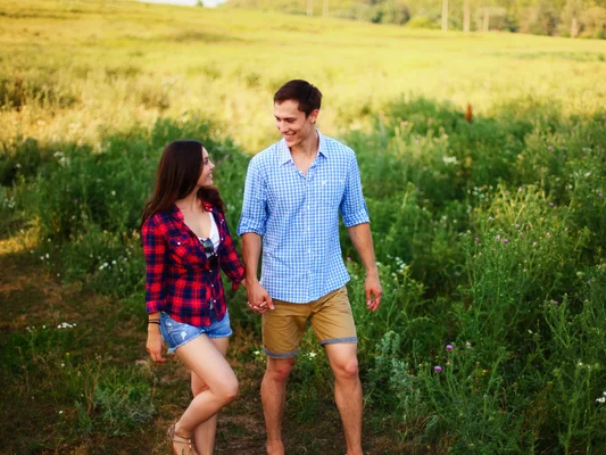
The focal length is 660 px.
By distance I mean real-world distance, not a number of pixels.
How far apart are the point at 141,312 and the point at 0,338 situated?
1164 mm

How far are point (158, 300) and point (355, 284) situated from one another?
6.99 ft

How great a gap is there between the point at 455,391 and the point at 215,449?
162cm

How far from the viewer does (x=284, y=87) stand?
11.2ft

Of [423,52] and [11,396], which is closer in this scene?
[11,396]

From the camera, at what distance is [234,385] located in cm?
332

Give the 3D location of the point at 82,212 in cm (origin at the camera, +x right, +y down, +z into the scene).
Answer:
(-239, -17, 719)

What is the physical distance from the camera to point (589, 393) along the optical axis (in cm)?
357

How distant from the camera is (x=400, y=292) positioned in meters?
5.12

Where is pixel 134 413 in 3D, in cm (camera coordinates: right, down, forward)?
(-111, 123, 438)

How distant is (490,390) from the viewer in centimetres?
429

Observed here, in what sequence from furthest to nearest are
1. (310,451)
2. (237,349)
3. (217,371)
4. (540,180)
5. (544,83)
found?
1. (544,83)
2. (540,180)
3. (237,349)
4. (310,451)
5. (217,371)

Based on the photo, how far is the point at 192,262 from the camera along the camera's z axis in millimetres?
3375

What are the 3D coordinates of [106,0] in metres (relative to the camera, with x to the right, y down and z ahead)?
(-3.25, -3.75, 10.96)

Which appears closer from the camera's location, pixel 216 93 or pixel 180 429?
pixel 180 429

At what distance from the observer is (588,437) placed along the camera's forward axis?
3505 mm

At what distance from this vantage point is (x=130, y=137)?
977cm

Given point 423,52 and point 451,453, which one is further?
point 423,52

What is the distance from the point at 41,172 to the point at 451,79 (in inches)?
299

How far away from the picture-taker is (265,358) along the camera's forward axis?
5.19 metres

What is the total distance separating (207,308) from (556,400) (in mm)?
2061

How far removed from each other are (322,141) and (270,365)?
1301 millimetres

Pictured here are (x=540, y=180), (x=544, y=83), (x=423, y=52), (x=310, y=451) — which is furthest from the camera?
(x=423, y=52)
